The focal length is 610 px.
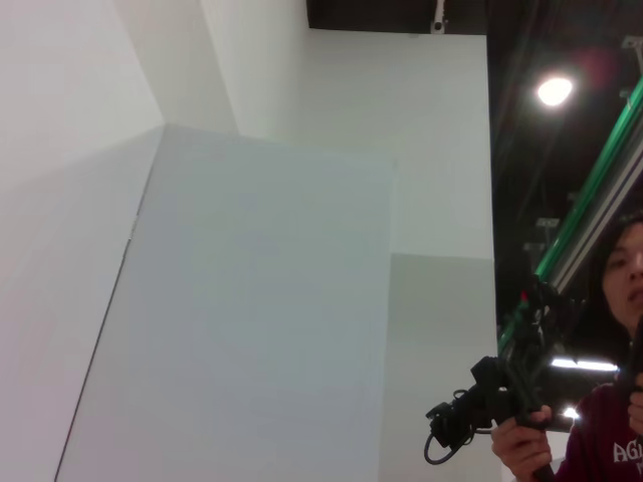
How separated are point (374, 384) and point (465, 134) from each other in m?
1.529

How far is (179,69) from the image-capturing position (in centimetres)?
103.2

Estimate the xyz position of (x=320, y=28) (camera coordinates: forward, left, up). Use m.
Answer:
(2.415, -0.024, 0.846)

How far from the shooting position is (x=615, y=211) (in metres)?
3.905

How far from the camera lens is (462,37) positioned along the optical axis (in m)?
2.387

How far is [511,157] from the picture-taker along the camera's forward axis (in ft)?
14.654

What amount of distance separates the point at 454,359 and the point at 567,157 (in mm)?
3109

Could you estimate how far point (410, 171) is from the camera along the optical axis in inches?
81.41

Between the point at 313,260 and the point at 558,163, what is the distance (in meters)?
4.026

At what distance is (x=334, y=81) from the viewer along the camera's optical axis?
228.1 cm

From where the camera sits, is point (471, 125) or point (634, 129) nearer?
point (471, 125)

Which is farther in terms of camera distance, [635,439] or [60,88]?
[635,439]

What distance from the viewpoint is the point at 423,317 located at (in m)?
1.807

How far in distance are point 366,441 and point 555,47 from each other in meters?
3.407

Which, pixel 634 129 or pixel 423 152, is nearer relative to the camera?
pixel 423 152

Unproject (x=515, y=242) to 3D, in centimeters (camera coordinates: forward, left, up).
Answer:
(549.4, -179.5, 1.0)

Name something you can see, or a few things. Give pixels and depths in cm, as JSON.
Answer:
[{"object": "person", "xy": [615, 403], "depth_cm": 107.7}]

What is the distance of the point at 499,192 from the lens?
4.853m
